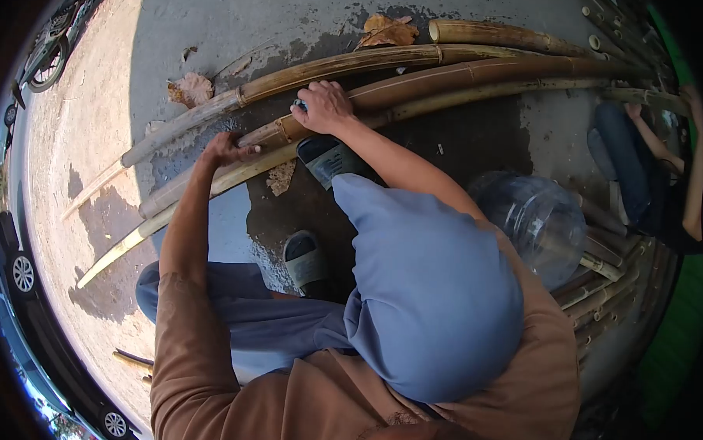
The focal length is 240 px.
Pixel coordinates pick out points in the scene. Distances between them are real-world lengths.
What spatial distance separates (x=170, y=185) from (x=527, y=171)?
116.3 cm

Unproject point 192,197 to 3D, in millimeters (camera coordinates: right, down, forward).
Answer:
(-286, -41, 360)

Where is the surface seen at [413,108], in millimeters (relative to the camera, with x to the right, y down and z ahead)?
(156, -285, 550)

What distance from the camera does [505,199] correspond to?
41.2cm

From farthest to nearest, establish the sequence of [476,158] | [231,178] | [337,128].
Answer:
[476,158] → [231,178] → [337,128]

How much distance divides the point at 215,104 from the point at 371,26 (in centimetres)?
49.6

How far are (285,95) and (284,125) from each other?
0.153 m

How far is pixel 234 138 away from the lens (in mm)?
506

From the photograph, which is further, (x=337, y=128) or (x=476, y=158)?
(x=476, y=158)

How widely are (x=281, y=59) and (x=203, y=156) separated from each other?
366mm

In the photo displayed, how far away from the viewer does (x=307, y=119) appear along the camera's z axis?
0.454m

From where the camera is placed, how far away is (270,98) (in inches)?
23.09

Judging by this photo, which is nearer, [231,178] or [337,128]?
[337,128]

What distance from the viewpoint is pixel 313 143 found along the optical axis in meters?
0.547

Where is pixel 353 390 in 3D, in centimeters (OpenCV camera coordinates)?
(0.1, 17.2, 19.8)

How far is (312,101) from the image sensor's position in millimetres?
442

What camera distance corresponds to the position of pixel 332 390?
7.91 inches

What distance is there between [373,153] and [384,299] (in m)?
0.316

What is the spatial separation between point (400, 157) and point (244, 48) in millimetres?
622

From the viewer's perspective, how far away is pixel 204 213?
0.382 metres

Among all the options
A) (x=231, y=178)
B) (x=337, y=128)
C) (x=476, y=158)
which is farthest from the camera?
(x=476, y=158)

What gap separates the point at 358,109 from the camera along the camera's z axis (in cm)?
50.3
